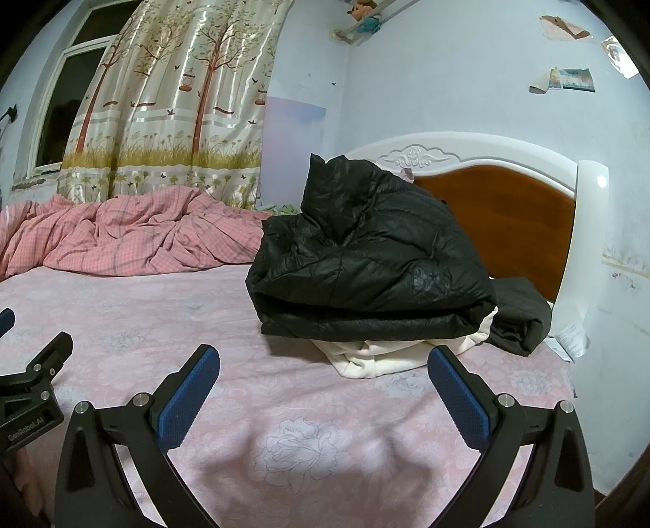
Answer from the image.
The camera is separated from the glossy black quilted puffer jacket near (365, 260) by 10.2 inches.
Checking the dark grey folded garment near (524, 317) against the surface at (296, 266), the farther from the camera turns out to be the dark grey folded garment near (524, 317).
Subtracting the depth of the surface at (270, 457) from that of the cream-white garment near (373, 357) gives 4.8 inches.
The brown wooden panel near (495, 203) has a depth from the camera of 23.1 inches.
